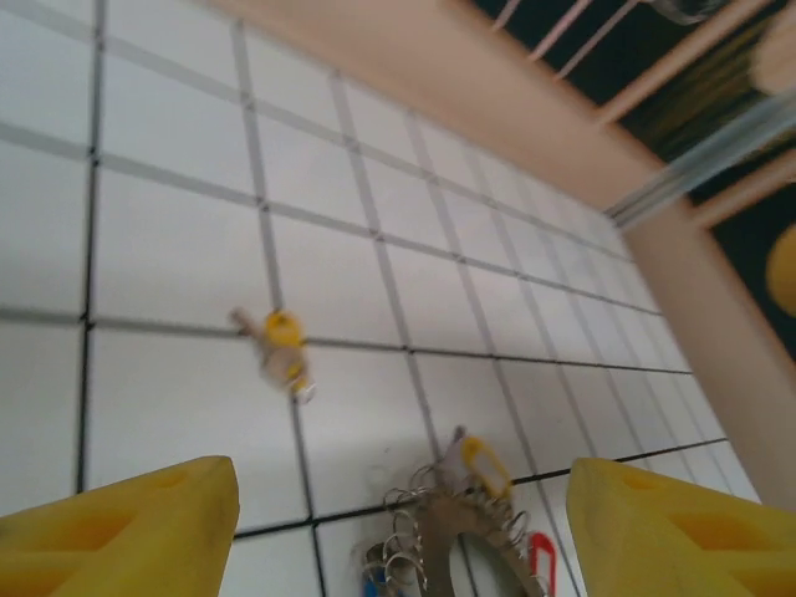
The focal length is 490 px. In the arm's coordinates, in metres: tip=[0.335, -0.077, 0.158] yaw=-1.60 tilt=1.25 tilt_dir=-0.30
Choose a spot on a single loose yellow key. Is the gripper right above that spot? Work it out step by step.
Single loose yellow key: pixel (282, 345)
Going straight down, the gripper lands at: (146, 587)
Gap right in the image: about 0.034 m
Gap up in the image: about 0.124 m
Image right, in the arm's axes = (cos(yaw), sin(yaw)) = (cos(-1.60), sin(-1.60)) = (-0.029, -1.000)
Image up, in the arm's axes = (-sin(yaw), cos(yaw)) = (1.000, -0.029)
Move = gap right * image right + gap up * image up = 0.034 * (-0.029, -1.000) + 0.124 * (1.000, -0.029) = (0.123, -0.038) m
Target = tip + move = (0.335, -0.077) + (0.123, -0.038) = (0.458, -0.115) m
Distance to move = sqrt(0.123^2 + (-0.038)^2) = 0.129 m
Lined up (within 0.02 m)? 0.129 >= 0.02, so no
